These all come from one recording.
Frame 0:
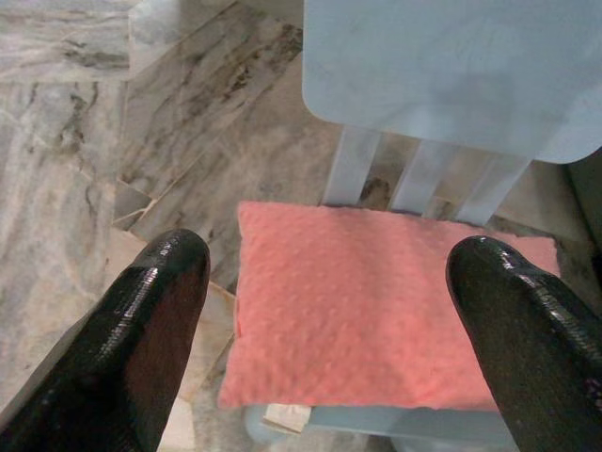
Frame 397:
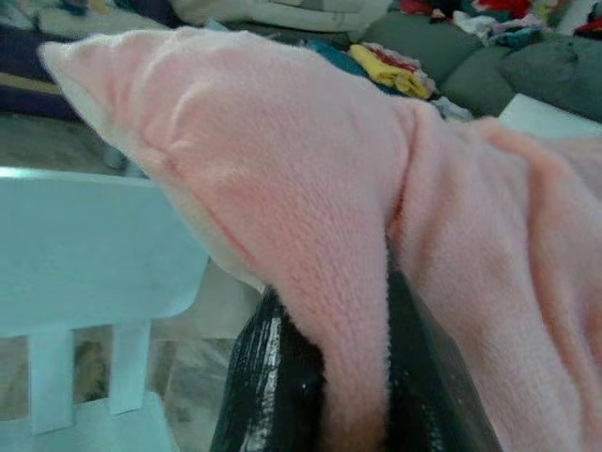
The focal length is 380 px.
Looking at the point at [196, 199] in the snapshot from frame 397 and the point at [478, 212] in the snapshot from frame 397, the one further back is the point at [478, 212] in the snapshot from frame 397.
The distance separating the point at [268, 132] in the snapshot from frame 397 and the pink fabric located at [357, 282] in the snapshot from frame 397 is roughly 33 millimeters.
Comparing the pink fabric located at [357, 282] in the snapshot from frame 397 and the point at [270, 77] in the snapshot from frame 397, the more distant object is the point at [270, 77] in the snapshot from frame 397.
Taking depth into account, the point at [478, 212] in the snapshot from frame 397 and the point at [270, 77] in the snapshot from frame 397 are 64 millimeters apart.
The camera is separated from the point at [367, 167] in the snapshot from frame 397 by 79 millimeters.
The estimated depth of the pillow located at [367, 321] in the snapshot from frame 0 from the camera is 399 millimeters.
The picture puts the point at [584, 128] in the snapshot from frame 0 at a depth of 394 millimeters.
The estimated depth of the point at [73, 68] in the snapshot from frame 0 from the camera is 977 millimeters.
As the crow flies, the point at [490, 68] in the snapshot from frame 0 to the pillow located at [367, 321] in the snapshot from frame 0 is 275 millimeters.
